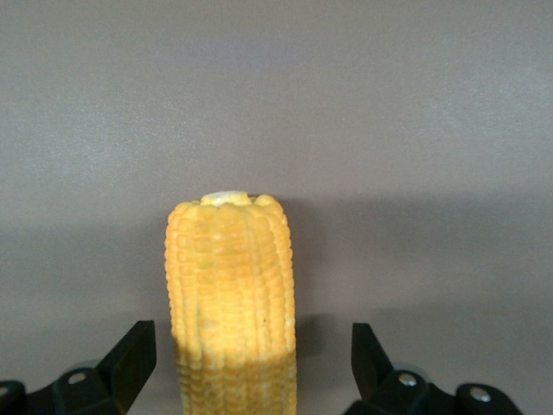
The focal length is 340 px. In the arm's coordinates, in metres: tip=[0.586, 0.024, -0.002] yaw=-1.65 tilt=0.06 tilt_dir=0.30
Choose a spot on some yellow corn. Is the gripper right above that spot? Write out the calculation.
Yellow corn: at (232, 286)
Where the gripper would land: (256, 330)
Gap right in the picture ≈ -0.006 m
Gap up in the picture ≈ 0.035 m
Picture right, in the arm's axes = (cos(yaw), sin(yaw)) = (cos(-1.65), sin(-1.65)) = (-0.079, -0.997)
Picture up, in the arm's axes = (-sin(yaw), cos(yaw)) = (0.997, -0.079)
Move = gap right × picture right + gap up × picture up = -0.006 × (-0.079, -0.997) + 0.035 × (0.997, -0.079) = (0.035, 0.003) m
Target = tip + move = (0.586, 0.024) + (0.035, 0.003) = (0.621, 0.027) m
Length of the move = √(0.035² + 0.003²) = 0.035 m
Lined up (within 0.02 m)? 0.035 ≥ 0.02, so no
